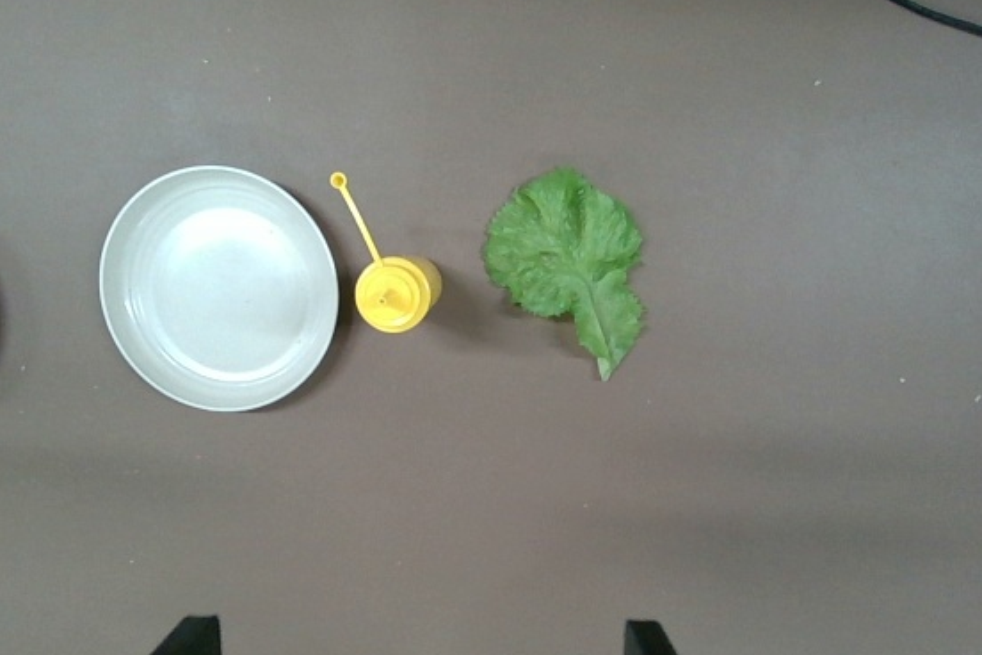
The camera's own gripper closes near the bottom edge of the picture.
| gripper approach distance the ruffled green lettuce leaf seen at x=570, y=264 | 40 centimeters |
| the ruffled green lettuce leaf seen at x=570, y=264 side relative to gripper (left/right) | Right |
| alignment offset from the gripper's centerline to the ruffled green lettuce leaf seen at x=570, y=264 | 9 centimeters right, then 11 centimeters up |
